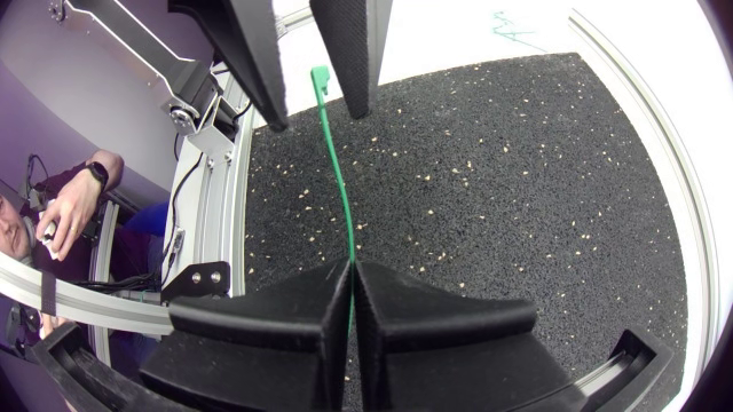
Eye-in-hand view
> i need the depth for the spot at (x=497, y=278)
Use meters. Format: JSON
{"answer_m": 0.214}
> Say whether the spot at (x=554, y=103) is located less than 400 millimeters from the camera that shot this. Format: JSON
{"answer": true}
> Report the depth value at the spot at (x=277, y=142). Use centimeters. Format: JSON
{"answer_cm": 37.1}
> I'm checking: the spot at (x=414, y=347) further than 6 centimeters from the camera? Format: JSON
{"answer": false}
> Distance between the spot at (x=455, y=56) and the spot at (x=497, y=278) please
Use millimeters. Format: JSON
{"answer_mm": 336}
